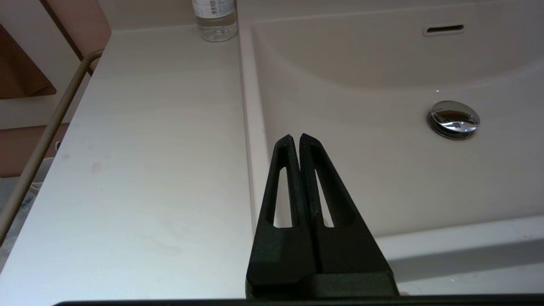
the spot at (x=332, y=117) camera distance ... 42 centimeters.
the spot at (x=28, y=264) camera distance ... 26 centimeters.
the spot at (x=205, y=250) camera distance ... 26 centimeters.
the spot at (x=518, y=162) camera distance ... 37 centimeters.
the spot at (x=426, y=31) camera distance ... 41 centimeters.
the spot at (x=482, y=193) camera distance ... 35 centimeters.
